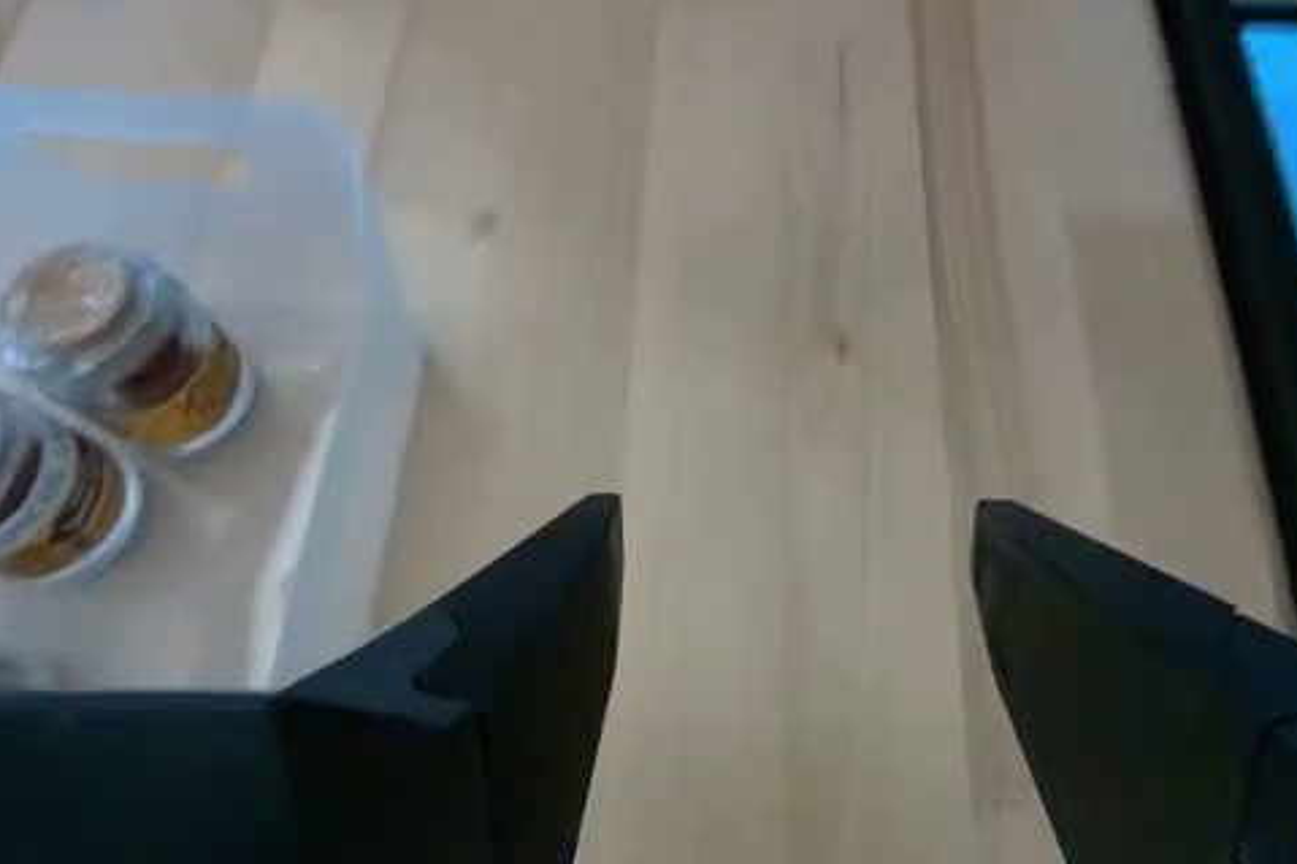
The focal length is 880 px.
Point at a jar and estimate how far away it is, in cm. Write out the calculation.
Position in the image: (112, 339)
Opposite edges: (81, 413), (176, 282)
Size in pixels = √((176 − 81)² + (413 − 282)²) = 162 px
Real size ≈ 3.9 cm
Distance = focal length × real size ÷ size in pixels = 880 × 3.9 ÷ 162 = 21.2 cm
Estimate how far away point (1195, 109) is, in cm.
30.5
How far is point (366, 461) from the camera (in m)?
0.251
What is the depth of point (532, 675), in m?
0.070
